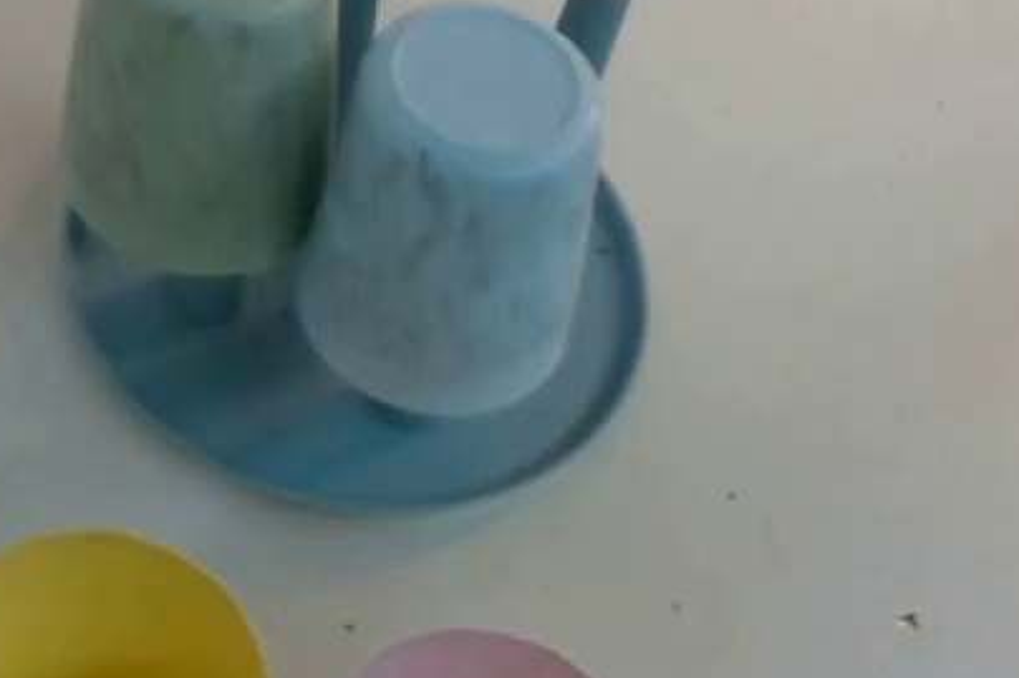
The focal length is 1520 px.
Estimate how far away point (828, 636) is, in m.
0.48
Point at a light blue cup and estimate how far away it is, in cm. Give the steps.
Location: (440, 275)
Opposite edges: (404, 408), (517, 13)
Apparent size = √((517 − 404)² + (408 − 13)²) = 411 px
Actual size ≈ 11.4 cm
Depth = focal length × actual size / apparent size = 1520 × 11.4 / 411 = 42.2 cm
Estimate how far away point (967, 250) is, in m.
0.57
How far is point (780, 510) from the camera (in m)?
0.50
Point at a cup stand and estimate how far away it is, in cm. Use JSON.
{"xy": [215, 361], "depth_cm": 48.9}
